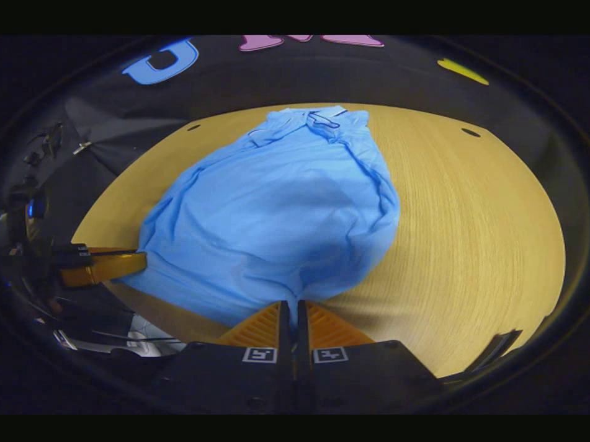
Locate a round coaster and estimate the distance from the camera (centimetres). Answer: I'd need a view that shows the round coaster, and this one doesn't.
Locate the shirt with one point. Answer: (278, 215)
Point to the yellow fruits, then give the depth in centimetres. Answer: I can't spot any yellow fruits.
